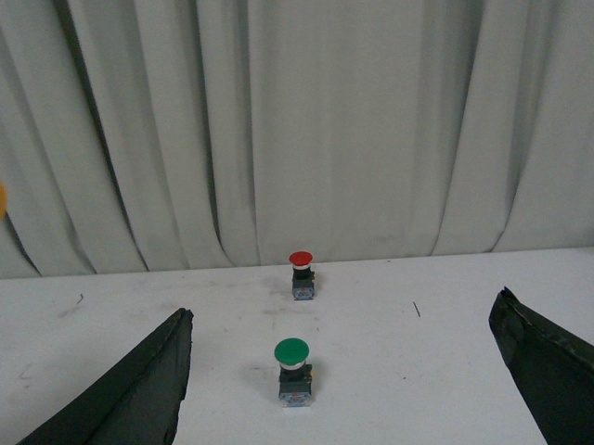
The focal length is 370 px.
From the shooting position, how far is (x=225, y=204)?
2.127 feet

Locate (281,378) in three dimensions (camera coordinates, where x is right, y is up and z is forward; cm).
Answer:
(-1.8, -16.8, 40.8)

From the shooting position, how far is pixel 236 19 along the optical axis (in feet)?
1.717

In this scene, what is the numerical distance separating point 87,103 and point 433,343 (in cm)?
64.0

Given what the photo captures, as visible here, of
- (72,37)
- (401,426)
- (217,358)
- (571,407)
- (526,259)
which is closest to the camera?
(571,407)

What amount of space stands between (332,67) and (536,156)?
0.365 m

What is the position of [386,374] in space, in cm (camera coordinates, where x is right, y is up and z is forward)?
(11.1, -18.3, 45.8)

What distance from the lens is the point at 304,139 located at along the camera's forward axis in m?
0.594

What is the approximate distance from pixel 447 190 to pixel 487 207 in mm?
80

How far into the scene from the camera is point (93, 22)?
51.7 centimetres

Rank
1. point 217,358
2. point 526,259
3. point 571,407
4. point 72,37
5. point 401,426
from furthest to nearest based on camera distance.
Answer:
point 526,259 > point 72,37 > point 217,358 > point 401,426 > point 571,407

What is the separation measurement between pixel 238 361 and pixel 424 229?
0.401 m

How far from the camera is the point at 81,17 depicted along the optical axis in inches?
19.96

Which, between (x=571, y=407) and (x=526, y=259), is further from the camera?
(x=526, y=259)

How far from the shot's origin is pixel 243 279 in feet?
2.247

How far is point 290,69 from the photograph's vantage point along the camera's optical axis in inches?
21.49

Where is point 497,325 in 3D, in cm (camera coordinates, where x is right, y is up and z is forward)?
(5.4, -2.7, 9.9)

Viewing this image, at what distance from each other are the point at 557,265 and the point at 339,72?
51.1 centimetres

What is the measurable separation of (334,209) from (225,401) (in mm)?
358

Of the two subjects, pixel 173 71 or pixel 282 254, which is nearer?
pixel 173 71

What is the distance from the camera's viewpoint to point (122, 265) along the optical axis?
0.729m

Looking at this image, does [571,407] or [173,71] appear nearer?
[571,407]

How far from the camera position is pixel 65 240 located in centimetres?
70.1
